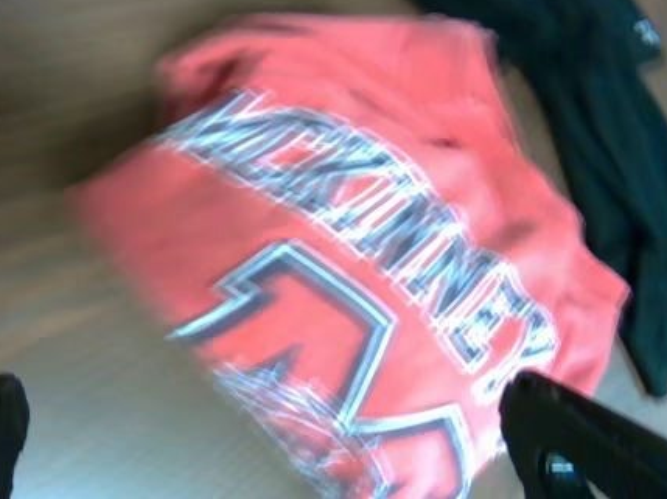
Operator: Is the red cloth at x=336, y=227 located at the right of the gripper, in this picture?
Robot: yes
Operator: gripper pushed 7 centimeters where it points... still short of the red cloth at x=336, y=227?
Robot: yes
